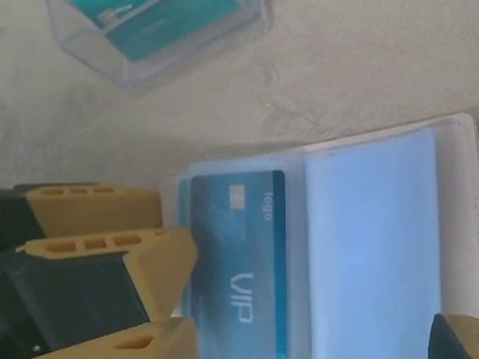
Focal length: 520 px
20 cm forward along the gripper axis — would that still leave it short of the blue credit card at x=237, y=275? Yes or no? no
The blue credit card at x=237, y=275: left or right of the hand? left
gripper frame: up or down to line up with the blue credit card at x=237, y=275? down
